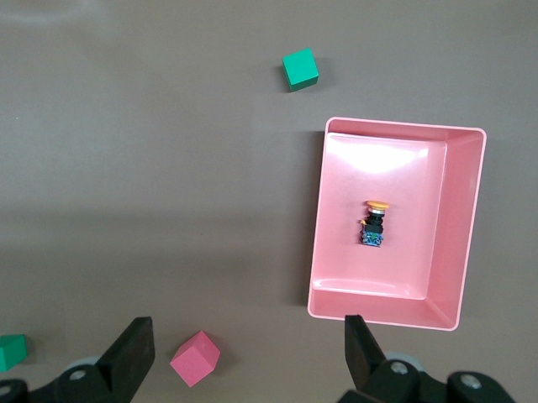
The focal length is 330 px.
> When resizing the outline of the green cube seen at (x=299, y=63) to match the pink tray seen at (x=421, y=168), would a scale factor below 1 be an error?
yes
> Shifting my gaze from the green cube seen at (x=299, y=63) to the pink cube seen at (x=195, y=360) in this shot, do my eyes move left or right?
left
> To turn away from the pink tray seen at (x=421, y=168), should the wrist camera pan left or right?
left
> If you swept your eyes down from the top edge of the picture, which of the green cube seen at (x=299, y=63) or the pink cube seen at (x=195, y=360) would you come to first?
the green cube
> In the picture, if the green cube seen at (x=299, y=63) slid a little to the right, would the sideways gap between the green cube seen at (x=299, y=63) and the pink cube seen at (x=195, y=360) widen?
yes
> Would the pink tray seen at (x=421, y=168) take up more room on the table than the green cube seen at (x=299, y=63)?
yes
